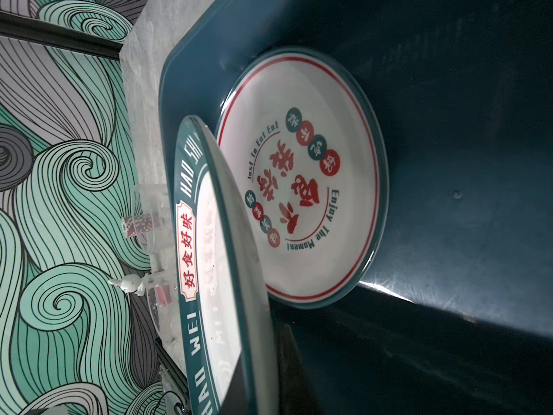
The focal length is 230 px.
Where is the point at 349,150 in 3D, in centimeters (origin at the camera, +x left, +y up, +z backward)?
(-4.9, 3.5, -15.8)

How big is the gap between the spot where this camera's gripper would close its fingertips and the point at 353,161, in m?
0.114

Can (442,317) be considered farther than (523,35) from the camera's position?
Yes

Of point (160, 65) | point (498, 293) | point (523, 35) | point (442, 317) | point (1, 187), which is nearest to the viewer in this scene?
point (523, 35)

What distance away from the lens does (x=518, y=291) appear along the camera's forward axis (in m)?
0.123

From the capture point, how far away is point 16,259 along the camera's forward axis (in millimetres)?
471

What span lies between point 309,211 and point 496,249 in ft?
0.369

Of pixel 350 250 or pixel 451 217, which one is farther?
pixel 350 250

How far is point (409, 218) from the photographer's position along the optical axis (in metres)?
0.153

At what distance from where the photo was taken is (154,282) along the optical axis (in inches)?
20.80

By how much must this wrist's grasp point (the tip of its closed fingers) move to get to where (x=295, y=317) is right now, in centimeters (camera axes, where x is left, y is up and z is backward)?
(-2.2, -4.8, -12.6)

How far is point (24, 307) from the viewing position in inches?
19.05

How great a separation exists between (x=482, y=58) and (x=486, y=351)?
147 mm

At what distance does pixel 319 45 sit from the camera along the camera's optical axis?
0.569 ft

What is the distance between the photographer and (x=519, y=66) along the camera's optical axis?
0.110 m

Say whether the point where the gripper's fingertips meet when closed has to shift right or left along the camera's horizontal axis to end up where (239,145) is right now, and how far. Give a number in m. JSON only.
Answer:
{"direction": "left", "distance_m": 0.035}

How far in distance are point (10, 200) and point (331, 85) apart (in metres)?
0.661

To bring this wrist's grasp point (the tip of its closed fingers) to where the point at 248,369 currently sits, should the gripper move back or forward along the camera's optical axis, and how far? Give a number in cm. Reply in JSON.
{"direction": "back", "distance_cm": 3.3}

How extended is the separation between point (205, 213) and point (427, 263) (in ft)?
0.489

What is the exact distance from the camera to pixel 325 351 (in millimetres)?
184

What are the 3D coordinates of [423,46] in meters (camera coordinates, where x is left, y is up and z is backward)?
(-0.082, 0.085, -0.133)

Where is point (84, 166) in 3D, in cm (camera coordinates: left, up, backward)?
(46.2, 9.1, -54.2)

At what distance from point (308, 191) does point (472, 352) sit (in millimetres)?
137

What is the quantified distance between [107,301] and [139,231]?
0.270 m

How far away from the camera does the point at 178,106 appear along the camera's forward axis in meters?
0.237

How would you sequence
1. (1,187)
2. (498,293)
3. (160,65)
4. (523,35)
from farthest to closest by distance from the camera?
(1,187), (160,65), (498,293), (523,35)

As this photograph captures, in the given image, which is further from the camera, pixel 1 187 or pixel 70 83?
pixel 70 83
